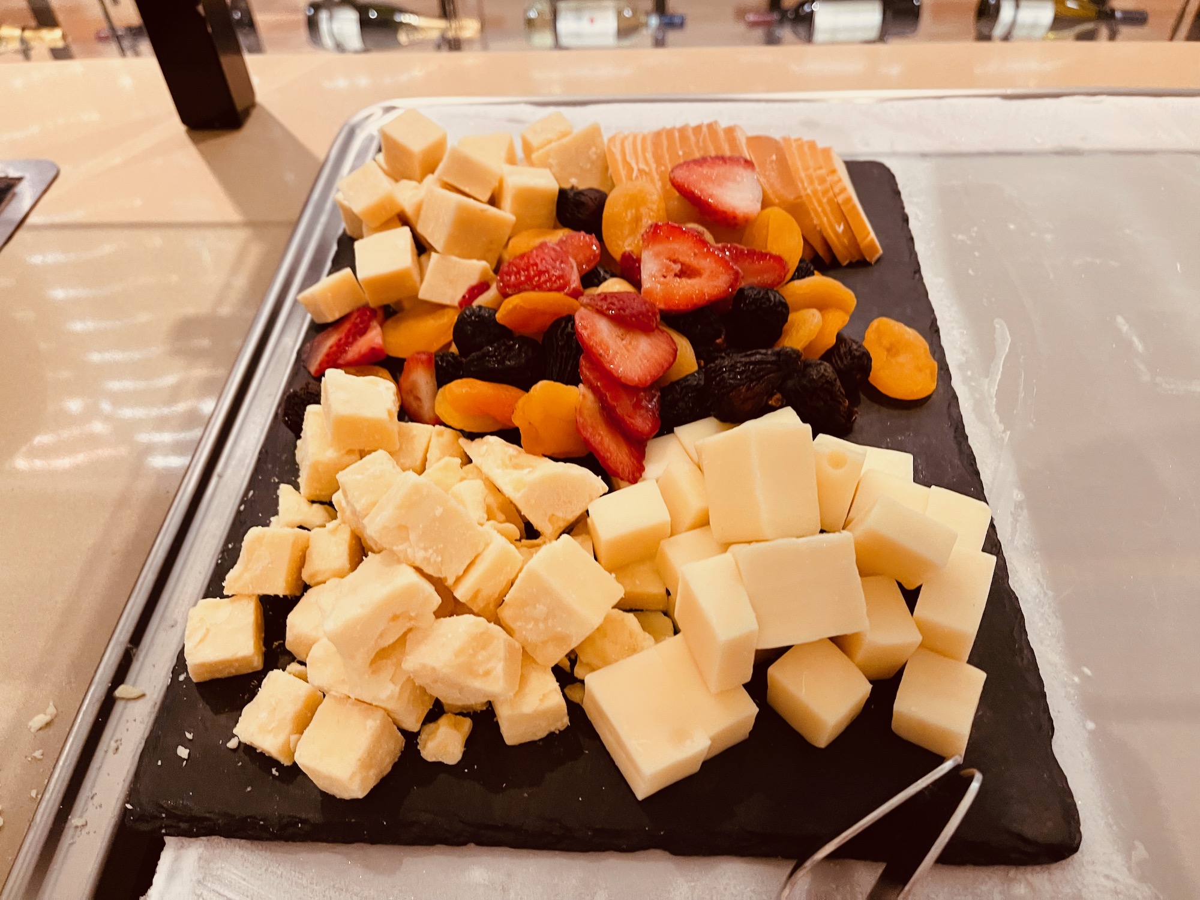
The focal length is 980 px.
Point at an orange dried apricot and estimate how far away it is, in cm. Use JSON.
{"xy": [476, 404], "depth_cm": 27.7}
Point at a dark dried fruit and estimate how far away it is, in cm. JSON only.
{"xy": [749, 381], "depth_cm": 27.0}
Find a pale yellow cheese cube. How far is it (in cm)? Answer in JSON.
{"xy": [803, 588], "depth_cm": 22.3}
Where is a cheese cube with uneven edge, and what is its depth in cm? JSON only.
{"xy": [558, 600], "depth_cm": 22.6}
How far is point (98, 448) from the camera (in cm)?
31.1
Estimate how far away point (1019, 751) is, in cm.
23.2
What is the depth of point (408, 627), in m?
0.226
